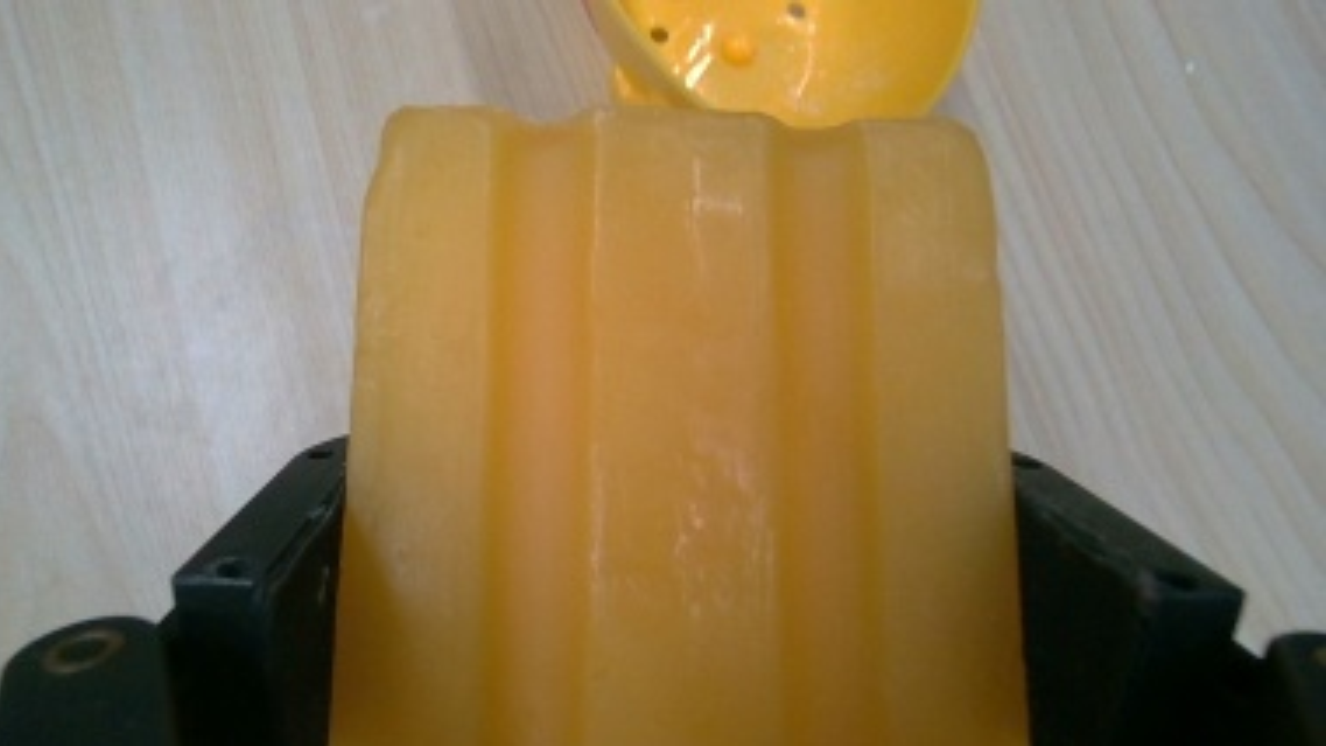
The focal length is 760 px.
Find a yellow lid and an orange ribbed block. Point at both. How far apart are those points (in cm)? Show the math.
Yellow lid: at (816, 61), depth ≈ 18.5 cm
Orange ribbed block: at (680, 642), depth ≈ 7.0 cm
Difference in the image plane ≈ 11.8 cm
Depth difference = 18.5 − 7.0 = 11.5 cm
Distance = √(difference in the image plane² + depth difference²) = √(11.8² + 11.5²) = 16.5 cm
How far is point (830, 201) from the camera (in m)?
0.079
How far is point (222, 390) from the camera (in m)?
0.171
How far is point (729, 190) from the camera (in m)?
0.078
